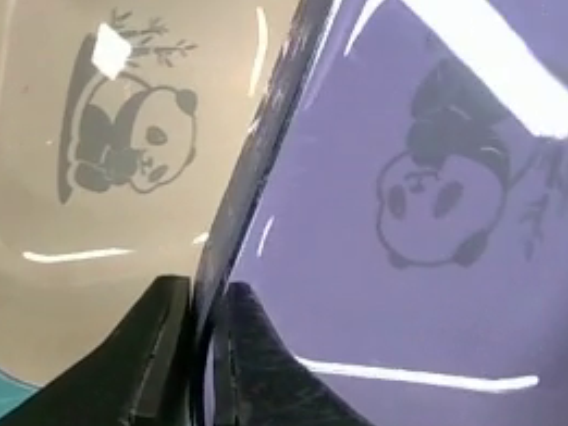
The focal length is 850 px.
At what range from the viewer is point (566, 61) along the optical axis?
0.587 feet

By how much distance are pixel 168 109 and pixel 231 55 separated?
25 mm

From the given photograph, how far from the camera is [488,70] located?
0.574 feet

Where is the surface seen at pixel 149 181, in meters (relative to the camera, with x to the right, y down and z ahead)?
(-0.042, -0.010, 0.259)

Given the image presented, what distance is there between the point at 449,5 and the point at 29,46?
103 mm

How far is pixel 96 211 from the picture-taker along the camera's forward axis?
0.250m

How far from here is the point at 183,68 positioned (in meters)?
0.246

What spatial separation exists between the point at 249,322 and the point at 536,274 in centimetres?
10.6

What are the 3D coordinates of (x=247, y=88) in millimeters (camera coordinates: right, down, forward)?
(-12, -39, 262)

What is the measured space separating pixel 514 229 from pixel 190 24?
0.345 feet

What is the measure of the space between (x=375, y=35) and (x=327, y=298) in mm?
57

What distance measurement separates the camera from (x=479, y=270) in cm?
19.8

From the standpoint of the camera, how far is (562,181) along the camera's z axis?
0.631 feet

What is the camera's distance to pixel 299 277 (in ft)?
0.576

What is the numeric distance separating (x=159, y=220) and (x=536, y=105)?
12.7cm

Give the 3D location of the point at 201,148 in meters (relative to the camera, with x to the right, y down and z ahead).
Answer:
(-0.026, -0.020, 0.265)

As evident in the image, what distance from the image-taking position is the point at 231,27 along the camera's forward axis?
9.58 inches

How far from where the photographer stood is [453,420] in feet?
0.657
